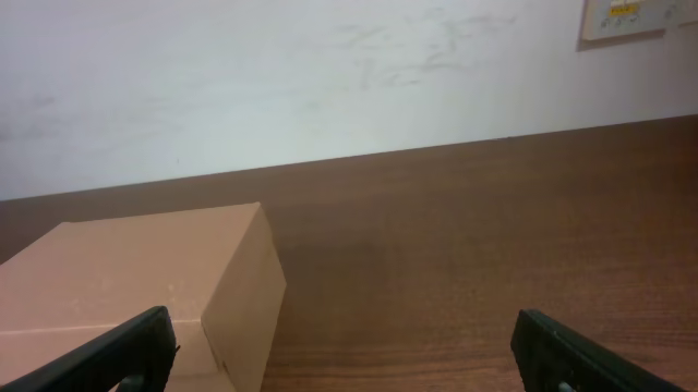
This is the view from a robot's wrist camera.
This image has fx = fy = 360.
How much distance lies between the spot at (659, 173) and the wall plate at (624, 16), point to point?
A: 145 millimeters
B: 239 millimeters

B

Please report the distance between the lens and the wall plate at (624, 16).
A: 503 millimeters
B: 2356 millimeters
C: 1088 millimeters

A

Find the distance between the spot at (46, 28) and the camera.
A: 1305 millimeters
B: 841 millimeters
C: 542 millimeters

C

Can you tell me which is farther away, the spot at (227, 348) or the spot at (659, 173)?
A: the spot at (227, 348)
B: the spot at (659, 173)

B

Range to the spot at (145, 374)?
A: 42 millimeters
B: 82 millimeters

B

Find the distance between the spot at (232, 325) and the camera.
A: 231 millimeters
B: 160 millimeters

A

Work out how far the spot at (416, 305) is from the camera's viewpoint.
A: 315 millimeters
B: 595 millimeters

A

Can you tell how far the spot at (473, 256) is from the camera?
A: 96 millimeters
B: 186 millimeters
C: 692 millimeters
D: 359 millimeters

D

